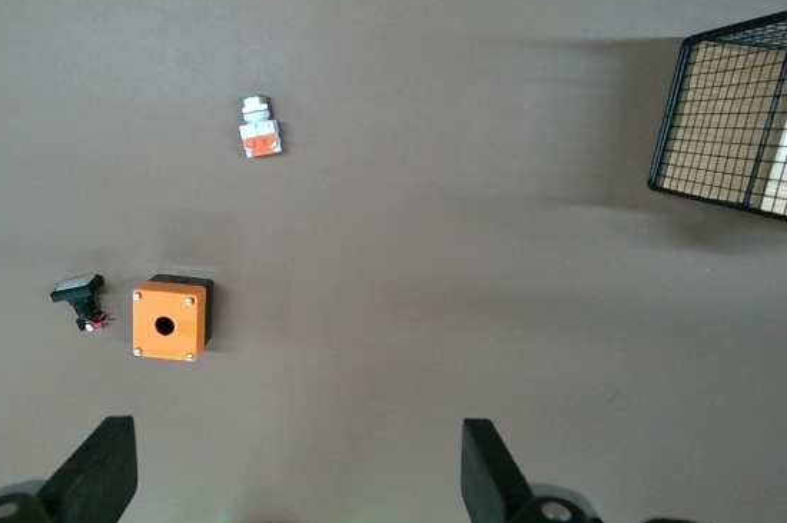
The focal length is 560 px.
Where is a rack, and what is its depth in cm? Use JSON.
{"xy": [729, 119], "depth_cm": 51.4}
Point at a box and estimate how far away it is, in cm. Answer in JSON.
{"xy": [169, 317], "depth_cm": 59.7}
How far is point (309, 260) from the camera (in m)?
0.637
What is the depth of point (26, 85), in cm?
61.3
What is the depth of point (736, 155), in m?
0.509
